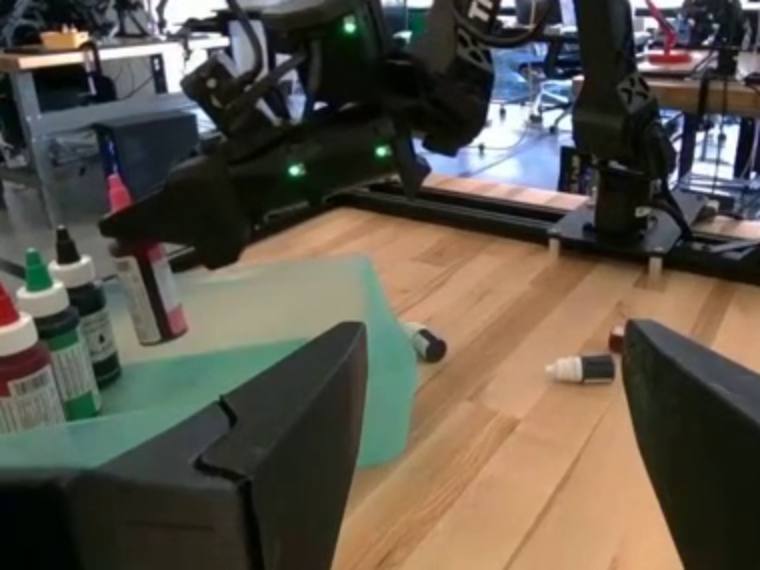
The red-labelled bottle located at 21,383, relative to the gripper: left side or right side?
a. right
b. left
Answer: b. left
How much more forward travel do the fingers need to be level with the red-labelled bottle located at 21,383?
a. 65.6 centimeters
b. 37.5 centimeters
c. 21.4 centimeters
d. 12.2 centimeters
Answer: c. 21.4 centimeters
